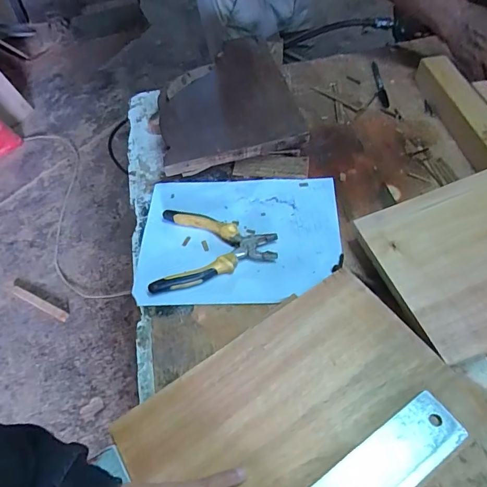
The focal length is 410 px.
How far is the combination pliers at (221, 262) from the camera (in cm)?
55.3
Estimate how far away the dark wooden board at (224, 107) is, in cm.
70.0
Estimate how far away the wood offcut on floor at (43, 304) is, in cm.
144.8
